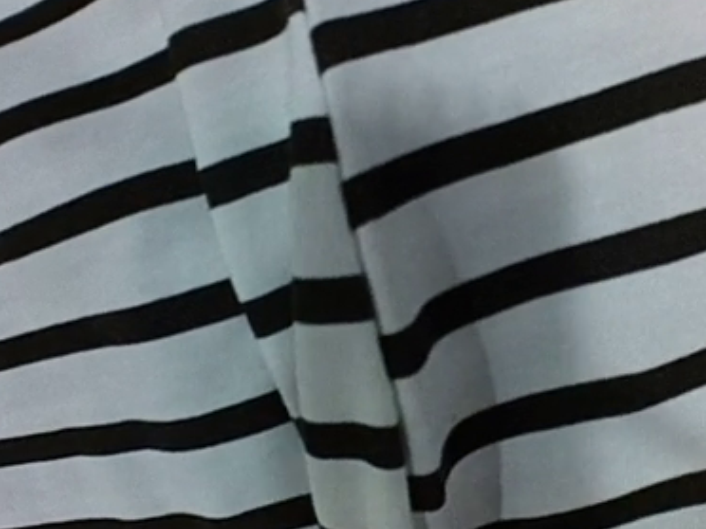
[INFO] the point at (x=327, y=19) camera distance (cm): 8.3
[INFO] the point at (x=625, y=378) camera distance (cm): 8.0
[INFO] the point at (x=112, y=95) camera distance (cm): 9.5
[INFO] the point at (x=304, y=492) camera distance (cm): 9.6
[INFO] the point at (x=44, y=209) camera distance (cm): 10.1
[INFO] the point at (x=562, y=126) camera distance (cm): 7.7
